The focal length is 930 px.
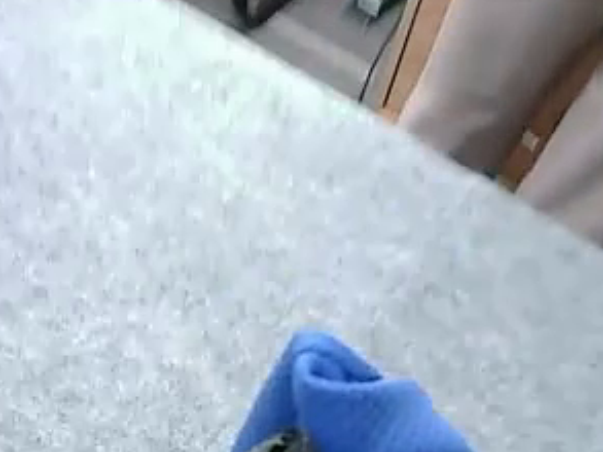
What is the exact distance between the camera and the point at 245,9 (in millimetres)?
1704

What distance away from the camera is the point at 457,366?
1.524 ft

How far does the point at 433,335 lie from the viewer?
47.5cm

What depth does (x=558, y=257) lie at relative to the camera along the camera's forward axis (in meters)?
0.520

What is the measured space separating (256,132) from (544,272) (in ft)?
0.614

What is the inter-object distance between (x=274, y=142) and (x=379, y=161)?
6.3 centimetres

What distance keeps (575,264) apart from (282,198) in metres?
0.169

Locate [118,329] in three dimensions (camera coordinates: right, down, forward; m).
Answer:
(-0.088, 0.050, 0.457)

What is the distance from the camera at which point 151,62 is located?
1.937 ft

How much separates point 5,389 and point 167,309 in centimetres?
8.4

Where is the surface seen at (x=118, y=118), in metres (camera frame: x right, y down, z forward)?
(-0.105, -0.062, 0.556)

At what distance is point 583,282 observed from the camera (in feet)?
1.673

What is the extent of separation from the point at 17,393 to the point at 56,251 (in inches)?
3.32

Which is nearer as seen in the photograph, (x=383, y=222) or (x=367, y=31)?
(x=383, y=222)

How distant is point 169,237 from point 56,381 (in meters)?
0.102

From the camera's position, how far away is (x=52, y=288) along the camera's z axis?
0.470m

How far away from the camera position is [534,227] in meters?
0.534

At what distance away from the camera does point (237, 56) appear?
0.606m

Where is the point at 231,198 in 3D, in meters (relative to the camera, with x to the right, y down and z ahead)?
(-0.038, -0.015, 0.524)
